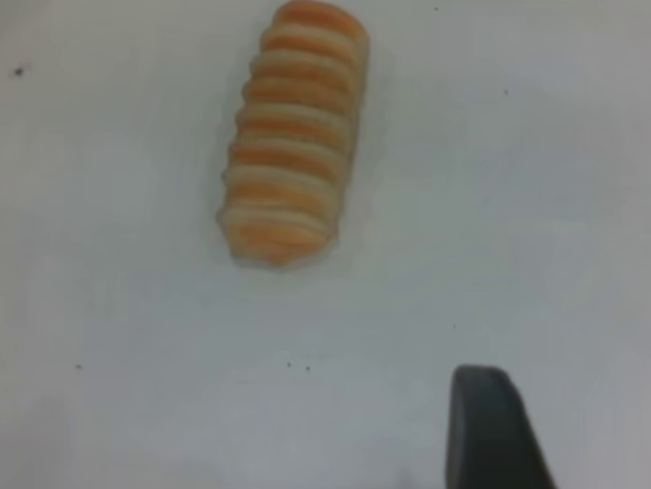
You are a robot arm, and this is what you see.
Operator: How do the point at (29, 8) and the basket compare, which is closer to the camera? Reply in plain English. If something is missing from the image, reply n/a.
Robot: n/a
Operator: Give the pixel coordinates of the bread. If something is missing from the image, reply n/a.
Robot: (294, 131)
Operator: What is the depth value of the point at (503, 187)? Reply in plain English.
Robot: Depth: 17.8 inches.
